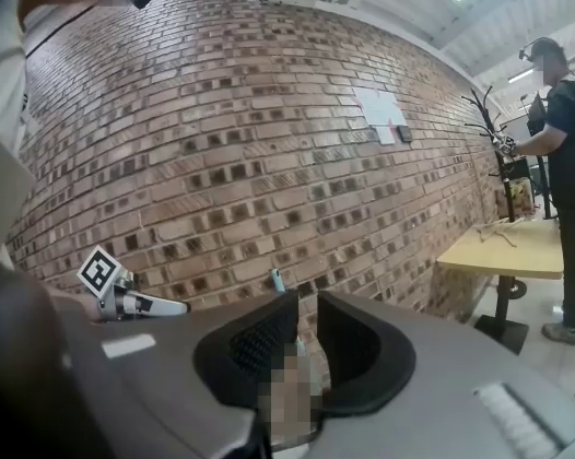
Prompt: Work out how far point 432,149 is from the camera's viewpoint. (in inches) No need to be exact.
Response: 26

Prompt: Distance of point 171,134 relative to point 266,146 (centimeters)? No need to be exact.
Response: 33

